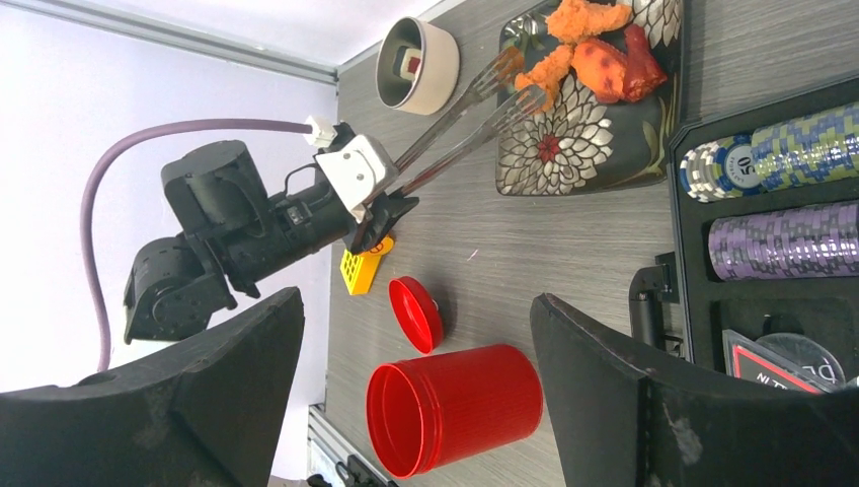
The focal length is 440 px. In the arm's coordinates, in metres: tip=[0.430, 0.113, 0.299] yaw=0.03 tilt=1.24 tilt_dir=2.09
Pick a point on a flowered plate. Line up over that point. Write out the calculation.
Flowered plate: pixel (589, 147)
Where the gripper would land: (704, 300)
Gap right in the picture ≈ -0.102 m
Gap up in the picture ≈ 0.141 m
Picture right, in the arm's axes = (cos(yaw), sin(yaw)) = (cos(0.03), sin(0.03)) = (1.000, 0.030)
Picture up, in the arm's axes = (-sin(yaw), cos(yaw)) = (-0.030, 1.000)
Move = gap right * picture right + gap up * picture up = -0.102 * (1.000, 0.030) + 0.141 * (-0.030, 1.000) = (-0.106, 0.138) m
Goal = tip + move = (0.430, 0.113) + (-0.106, 0.138) = (0.324, 0.251) m
Distance to move = sqrt((-0.106)^2 + 0.138^2) = 0.174 m
Lined up before moving (within 0.02 m)? 0.174 >= 0.02, so no
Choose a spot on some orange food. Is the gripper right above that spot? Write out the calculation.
Orange food: pixel (567, 24)
Where the gripper would land: (704, 300)
Gap right in the picture ≈ -0.096 m
Gap up in the picture ≈ 0.247 m
Picture right, in the arm's axes = (cos(yaw), sin(yaw)) = (cos(0.03), sin(0.03)) = (1.000, 0.030)
Picture up, in the arm's axes = (-sin(yaw), cos(yaw)) = (-0.030, 1.000)
Move = gap right * picture right + gap up * picture up = -0.096 * (1.000, 0.030) + 0.247 * (-0.030, 1.000) = (-0.103, 0.244) m
Goal = tip + move = (0.430, 0.113) + (-0.103, 0.244) = (0.327, 0.357) m
Distance to move = sqrt((-0.103)^2 + 0.244^2) = 0.265 m
Lined up (within 0.02 m)? 0.265 >= 0.02, so no
